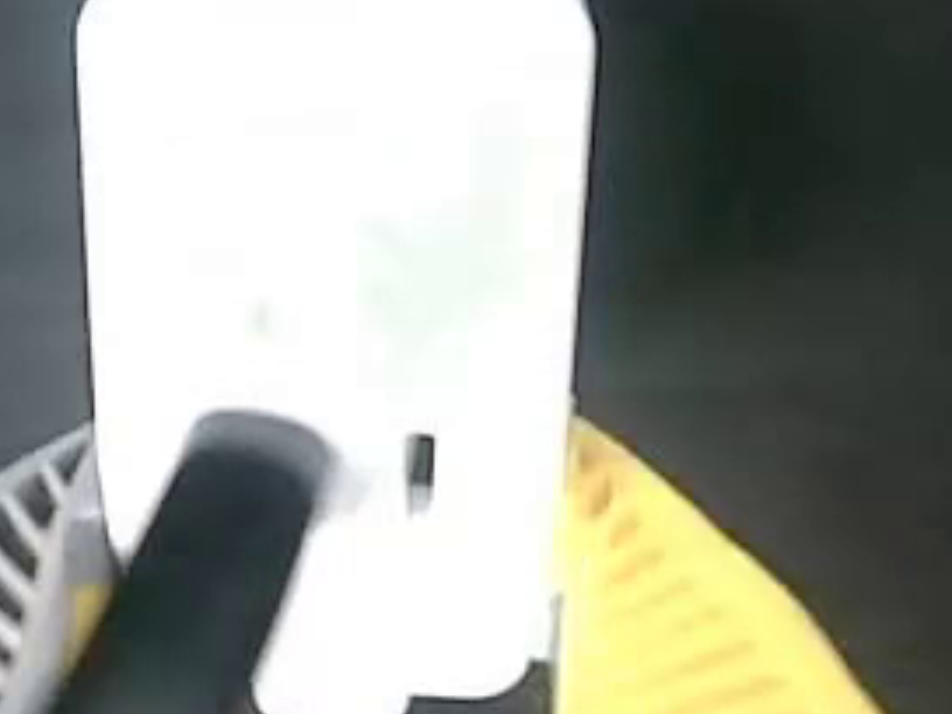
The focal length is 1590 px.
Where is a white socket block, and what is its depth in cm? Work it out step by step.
Pixel: (337, 110)
Edges: (92, 329), (572, 329)
Apparent size = 572 - 92 = 480 px
Physical size ~ 3.2 cm
Distance = focal length * physical size / apparent size = 1590 * 3.2 / 480 = 10.6 cm
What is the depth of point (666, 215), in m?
0.137
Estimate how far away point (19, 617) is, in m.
0.104
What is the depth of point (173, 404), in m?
0.109
